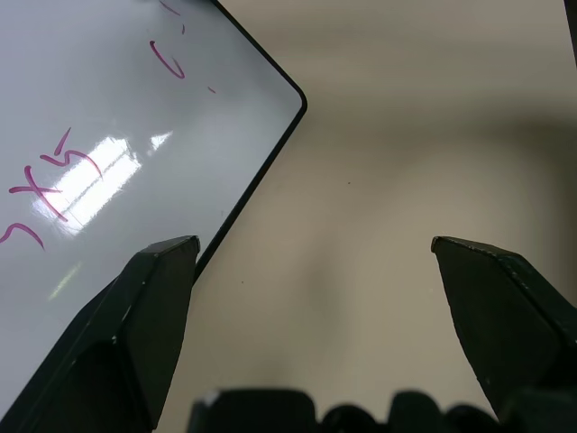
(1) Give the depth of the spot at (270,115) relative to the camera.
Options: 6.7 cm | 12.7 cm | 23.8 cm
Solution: 23.8 cm
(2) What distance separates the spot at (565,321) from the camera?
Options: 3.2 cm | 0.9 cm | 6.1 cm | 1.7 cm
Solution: 6.1 cm
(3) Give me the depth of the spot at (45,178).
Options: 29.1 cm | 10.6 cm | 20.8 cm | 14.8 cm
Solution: 14.8 cm
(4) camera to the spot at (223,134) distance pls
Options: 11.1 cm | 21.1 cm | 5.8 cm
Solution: 21.1 cm
